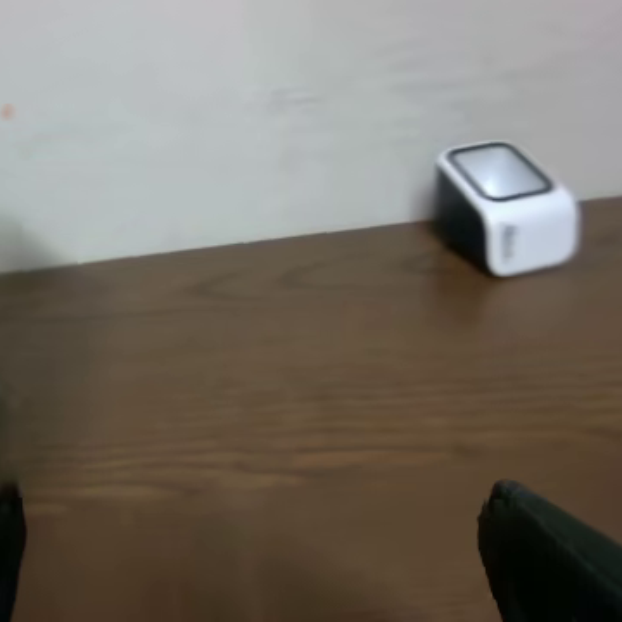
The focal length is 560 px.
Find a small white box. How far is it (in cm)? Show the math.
Location: (507, 209)
Endpoints: (437, 209), (577, 209)
Span in pixels = 577 - 437 = 140 px
True span ≈ 12.1 cm
Depth = focal length * true span / span in pixels = 560 * 12.1 / 140 = 48.4 cm
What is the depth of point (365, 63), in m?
0.544
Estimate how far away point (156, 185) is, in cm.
59.1
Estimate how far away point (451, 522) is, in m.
0.285
